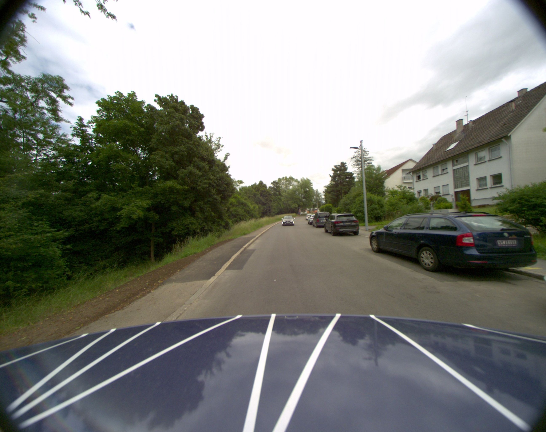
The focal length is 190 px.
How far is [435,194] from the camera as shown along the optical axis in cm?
2732

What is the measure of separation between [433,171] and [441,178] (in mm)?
1851

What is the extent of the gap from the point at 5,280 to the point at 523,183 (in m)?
35.0

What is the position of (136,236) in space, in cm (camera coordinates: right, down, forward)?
(-1152, 155, 1605)

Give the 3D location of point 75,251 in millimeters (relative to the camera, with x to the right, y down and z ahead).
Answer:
(-12253, 2041, 11853)

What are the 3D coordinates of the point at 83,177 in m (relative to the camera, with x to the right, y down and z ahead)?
(-14.23, -3.02, 14.33)

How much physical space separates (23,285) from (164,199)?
26.0 ft

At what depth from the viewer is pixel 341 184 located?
62250 mm

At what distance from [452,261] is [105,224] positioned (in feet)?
58.3

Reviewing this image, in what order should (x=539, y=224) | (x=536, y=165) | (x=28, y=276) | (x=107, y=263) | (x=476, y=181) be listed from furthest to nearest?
(x=476, y=181), (x=536, y=165), (x=107, y=263), (x=28, y=276), (x=539, y=224)

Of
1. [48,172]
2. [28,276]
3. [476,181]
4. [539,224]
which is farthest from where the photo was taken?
[476,181]

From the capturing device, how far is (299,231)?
23802 mm

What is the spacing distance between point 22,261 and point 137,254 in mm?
8928

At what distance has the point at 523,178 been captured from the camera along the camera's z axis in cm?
1767

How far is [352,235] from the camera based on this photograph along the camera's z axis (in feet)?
41.8

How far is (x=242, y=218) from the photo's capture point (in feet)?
98.5

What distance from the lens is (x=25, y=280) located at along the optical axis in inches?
288

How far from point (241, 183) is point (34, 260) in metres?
26.0

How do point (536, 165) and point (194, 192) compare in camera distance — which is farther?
point (536, 165)

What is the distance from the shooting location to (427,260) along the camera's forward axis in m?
4.85

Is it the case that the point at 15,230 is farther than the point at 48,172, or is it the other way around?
the point at 48,172

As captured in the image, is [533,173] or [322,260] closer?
[322,260]

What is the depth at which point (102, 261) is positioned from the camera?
527 inches
